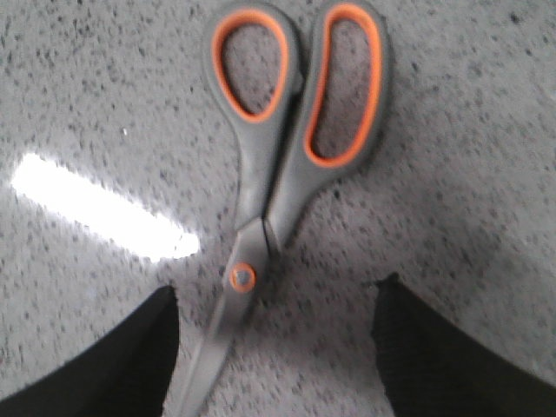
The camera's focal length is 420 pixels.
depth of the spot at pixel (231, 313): 18.2 centimetres
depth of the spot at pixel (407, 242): 18.9 centimetres
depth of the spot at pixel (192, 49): 18.3 centimetres
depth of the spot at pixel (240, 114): 17.6 centimetres
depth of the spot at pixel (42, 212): 18.1 centimetres
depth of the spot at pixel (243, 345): 18.6 centimetres
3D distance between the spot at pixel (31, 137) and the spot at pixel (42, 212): 3.2 centimetres
